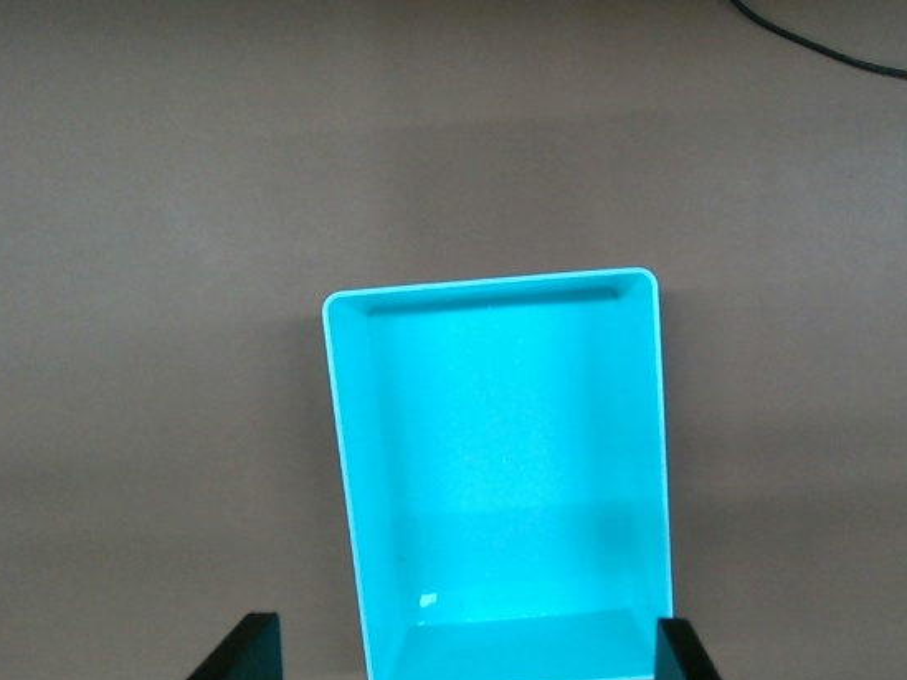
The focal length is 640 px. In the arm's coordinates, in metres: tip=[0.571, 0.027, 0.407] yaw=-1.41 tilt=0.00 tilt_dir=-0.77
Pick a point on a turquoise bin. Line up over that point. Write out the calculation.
Turquoise bin: at (499, 403)
Going straight down, the gripper lands at: (498, 414)
Error right in the picture ≈ 0.002 m
Error up in the picture ≈ 0.010 m
Picture right, in the arm's axes = (cos(yaw), sin(yaw)) = (cos(-1.41), sin(-1.41)) = (0.160, -0.987)
Picture up, in the arm's axes = (-sin(yaw), cos(yaw)) = (0.987, 0.160)
Move = error right * picture right + error up * picture up = 0.002 * (0.160, -0.987) + 0.010 * (0.987, 0.160) = (0.010, 0.000) m
New position = tip + move = (0.571, 0.027) + (0.010, 0.000) = (0.581, 0.027) m
Length of the move = sqrt(0.010^2 + 0.000^2) = 0.010 m
Lined up before moving (within 0.02 m)? 0.010 < 0.02, so yes
